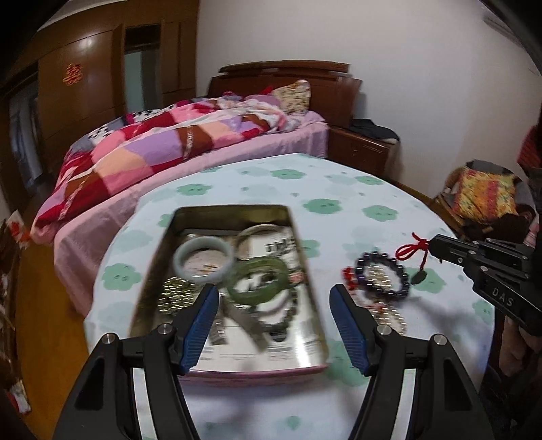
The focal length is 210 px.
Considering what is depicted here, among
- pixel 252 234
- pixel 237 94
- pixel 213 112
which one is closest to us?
pixel 252 234

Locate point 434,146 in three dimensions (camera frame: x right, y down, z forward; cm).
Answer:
(136.8, -74.1, 126.7)

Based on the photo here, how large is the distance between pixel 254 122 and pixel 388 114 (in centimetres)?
119.3

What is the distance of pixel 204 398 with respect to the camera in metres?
0.119

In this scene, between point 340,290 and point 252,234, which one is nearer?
point 340,290

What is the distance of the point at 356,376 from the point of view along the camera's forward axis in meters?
0.143

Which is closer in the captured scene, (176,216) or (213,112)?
(176,216)

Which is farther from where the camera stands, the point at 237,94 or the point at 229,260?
the point at 237,94

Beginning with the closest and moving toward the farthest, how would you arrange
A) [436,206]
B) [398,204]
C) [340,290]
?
[340,290], [398,204], [436,206]

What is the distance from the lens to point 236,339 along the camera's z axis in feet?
0.551

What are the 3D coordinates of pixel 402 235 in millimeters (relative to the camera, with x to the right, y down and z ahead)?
(210, 3, 293)

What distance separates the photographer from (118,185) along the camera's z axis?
624 mm

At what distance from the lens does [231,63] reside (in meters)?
2.094

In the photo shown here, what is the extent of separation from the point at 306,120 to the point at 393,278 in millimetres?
1571

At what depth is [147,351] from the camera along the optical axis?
58 mm

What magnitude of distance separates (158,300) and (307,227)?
219 millimetres

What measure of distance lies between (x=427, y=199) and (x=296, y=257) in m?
1.914

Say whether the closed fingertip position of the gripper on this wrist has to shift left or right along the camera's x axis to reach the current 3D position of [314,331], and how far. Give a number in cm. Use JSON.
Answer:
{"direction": "right", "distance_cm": 3.8}

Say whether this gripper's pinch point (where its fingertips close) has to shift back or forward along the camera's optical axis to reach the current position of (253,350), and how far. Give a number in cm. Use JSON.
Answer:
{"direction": "forward", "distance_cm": 3.0}

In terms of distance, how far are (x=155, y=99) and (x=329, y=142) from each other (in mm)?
2809

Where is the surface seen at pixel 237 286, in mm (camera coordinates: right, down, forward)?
(-38, 57, 215)

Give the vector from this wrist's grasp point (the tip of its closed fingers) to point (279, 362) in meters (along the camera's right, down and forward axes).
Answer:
(0.006, 0.075, 0.023)

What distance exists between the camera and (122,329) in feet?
0.495

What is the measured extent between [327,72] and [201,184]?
183.8cm

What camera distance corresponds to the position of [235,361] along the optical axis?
0.150 m

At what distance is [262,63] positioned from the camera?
1737 mm

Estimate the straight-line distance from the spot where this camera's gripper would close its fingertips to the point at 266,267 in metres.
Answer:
0.097
